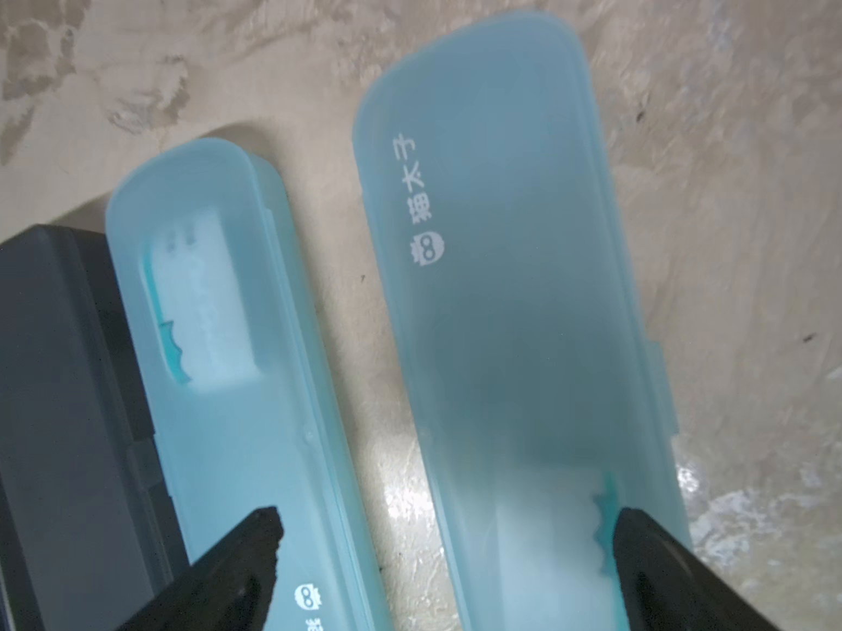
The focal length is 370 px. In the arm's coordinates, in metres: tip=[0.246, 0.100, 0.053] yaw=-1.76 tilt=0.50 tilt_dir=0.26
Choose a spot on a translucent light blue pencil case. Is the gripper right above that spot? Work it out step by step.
Translucent light blue pencil case: at (251, 444)
Going straight down, the gripper lands at: (469, 487)
Gap right in the image ≈ -0.085 m
Gap up in the image ≈ 0.007 m
Image right, in the arm's axes = (cos(yaw), sin(yaw)) = (cos(-1.76), sin(-1.76)) = (-0.188, -0.982)
Image up, in the arm's axes = (-sin(yaw), cos(yaw)) = (0.982, -0.188)
Move = gap right × image right + gap up × image up = -0.085 × (-0.188, -0.982) + 0.007 × (0.982, -0.188) = (0.023, 0.082) m
Target = tip + move = (0.246, 0.100) + (0.023, 0.082) = (0.269, 0.182) m
Length of the move = √(0.023² + 0.082²) = 0.085 m
Lined up (within 0.02 m)? 0.085 ≥ 0.02, so no
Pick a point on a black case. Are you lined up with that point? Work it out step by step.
Black case: at (36, 301)
Going straight down, the gripper lands at: (469, 487)
Gap right in the image ≈ -0.180 m
Gap up in the image ≈ 0.059 m
Image right, in the arm's axes = (cos(yaw), sin(yaw)) = (cos(-1.76), sin(-1.76)) = (-0.188, -0.982)
Image up, in the arm's axes = (-sin(yaw), cos(yaw)) = (0.982, -0.188)
Move = gap right × image right + gap up × image up = -0.180 × (-0.188, -0.982) + 0.059 × (0.982, -0.188) = (0.092, 0.166) m
Target = tip + move = (0.246, 0.100) + (0.092, 0.166) = (0.338, 0.266) m
Length of the move = √(0.092² + 0.166²) = 0.190 m
Lined up (within 0.02 m)? 0.190 ≥ 0.02, so no
